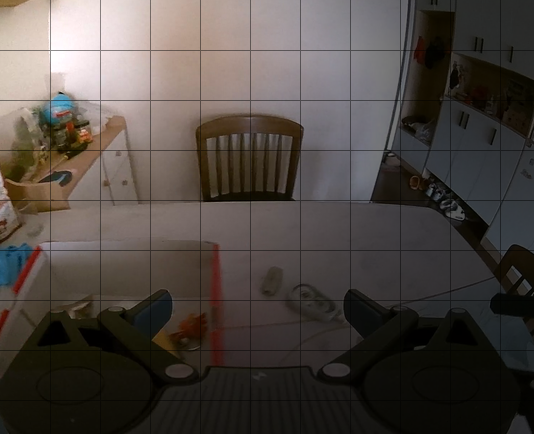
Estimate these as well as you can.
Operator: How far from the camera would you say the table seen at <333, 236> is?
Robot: Relative to the camera, the table seen at <333, 236> sits at a depth of 51.7 cm.
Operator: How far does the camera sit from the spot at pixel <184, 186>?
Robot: The camera depth at the spot at pixel <184, 186> is 125.5 cm.
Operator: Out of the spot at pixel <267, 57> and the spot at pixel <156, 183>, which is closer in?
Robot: In this photo, of the spot at pixel <267, 57> and the spot at pixel <156, 183>, the one closer to the camera is the spot at pixel <267, 57>.
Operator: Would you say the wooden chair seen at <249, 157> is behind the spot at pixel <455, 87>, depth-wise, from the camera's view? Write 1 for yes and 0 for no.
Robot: 0
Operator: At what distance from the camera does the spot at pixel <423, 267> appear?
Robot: The spot at pixel <423, 267> sits 45.8 cm from the camera.
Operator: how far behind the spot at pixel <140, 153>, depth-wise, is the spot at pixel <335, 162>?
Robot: Behind the spot at pixel <140, 153>, at a greater camera distance, sits the spot at pixel <335, 162>, by 22.3 cm.
